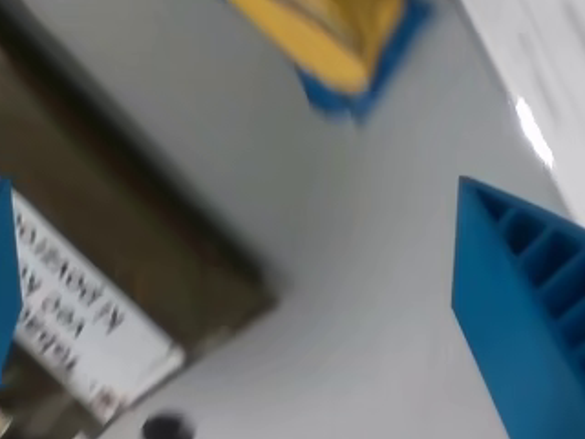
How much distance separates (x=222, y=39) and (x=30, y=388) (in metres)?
0.131

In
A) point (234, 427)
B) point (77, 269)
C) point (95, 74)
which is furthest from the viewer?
point (234, 427)

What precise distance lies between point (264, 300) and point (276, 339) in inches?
0.78

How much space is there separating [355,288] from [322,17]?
0.103 metres

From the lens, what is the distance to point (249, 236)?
0.347 m

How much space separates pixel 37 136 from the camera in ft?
1.055

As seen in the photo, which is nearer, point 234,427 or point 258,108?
point 258,108

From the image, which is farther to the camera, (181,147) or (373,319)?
(373,319)

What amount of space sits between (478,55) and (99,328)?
145 millimetres

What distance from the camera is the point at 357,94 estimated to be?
0.982 ft

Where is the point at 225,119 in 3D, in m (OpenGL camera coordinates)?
(-0.020, 0.030, -0.330)

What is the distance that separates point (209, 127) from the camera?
13.03 inches

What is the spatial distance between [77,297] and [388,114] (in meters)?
0.113

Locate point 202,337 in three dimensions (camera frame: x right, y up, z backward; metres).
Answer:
(-0.029, -0.038, -0.356)

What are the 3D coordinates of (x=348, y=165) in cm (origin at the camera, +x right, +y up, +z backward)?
(1.7, 1.7, -33.8)

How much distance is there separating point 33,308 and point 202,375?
6.0 centimetres

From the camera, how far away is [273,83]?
0.326 metres

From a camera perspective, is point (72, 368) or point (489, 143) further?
point (72, 368)

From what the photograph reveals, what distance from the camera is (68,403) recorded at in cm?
36.3

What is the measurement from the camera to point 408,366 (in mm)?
368

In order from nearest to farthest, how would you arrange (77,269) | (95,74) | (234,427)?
(95,74) < (77,269) < (234,427)

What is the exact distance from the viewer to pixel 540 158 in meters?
0.339

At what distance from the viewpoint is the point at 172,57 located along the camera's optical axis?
321mm
